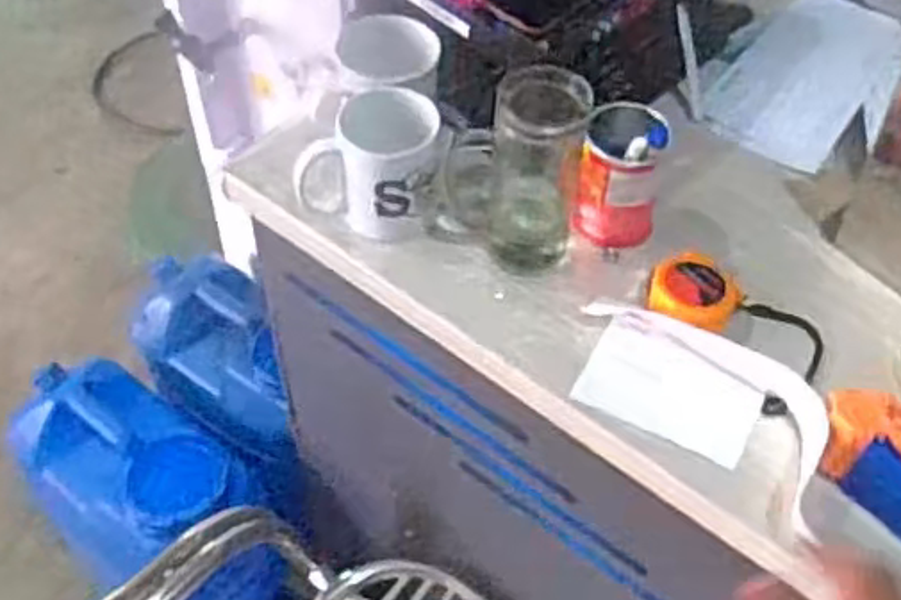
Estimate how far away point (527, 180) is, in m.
0.789
